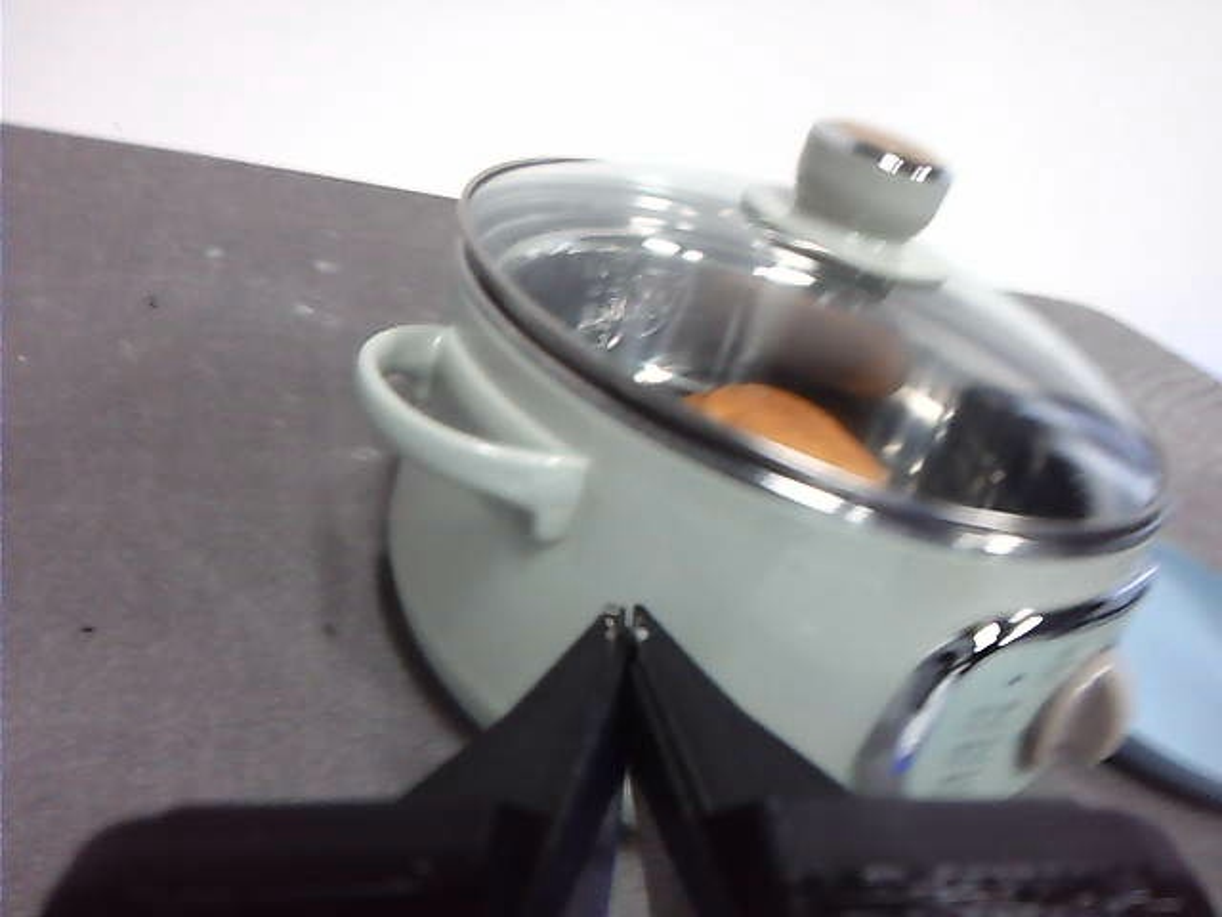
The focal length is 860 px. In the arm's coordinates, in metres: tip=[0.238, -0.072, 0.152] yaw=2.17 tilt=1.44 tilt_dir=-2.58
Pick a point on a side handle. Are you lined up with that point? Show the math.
Side handle: pixel (468, 426)
Spot straight below the gripper: below the image
Offset right in the image ≈ -0.036 m
Offset up in the image ≈ 0.098 m
Image right, in the arm's axes = (cos(yaw), sin(yaw)) = (cos(2.17), sin(2.17)) = (-0.564, 0.826)
Image up, in the arm's axes = (-sin(yaw), cos(yaw)) = (-0.826, -0.564)
Move = offset right × image right + offset up × image up = -0.036 × (-0.564, 0.826) + 0.098 × (-0.826, -0.564) = (-0.061, -0.085) m
Target = tip + move = (0.238, -0.072) + (-0.061, -0.085) = (0.177, -0.157) m
Length of the move = √((-0.061)² + (-0.085)²) = 0.105 m
Lined up (within 0.02 m)? 0.105 ≥ 0.02, so no
